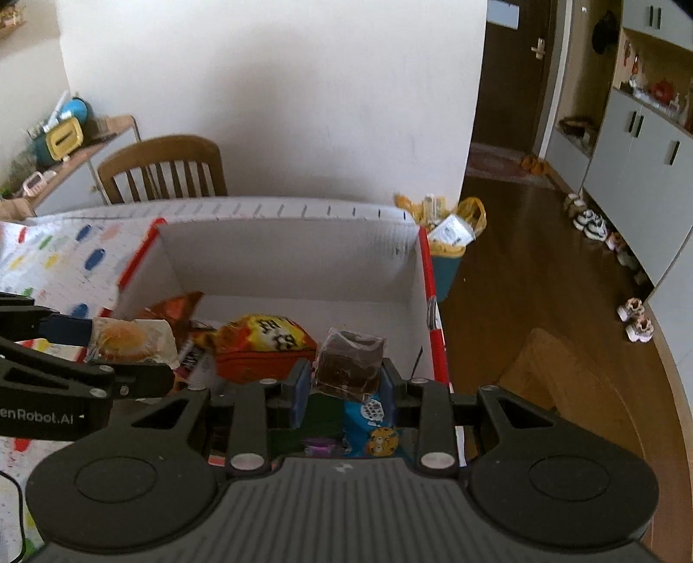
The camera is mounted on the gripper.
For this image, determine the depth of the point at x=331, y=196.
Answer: About 122.4 centimetres.
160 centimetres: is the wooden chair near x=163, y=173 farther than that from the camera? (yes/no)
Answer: no
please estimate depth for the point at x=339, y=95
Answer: I'd say 92.4 centimetres.
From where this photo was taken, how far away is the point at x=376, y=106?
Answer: The point at x=376, y=106 sits about 94.3 centimetres away.
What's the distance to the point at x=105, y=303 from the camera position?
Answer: The point at x=105, y=303 sits about 36.2 centimetres away.
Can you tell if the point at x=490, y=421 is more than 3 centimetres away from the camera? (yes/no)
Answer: yes
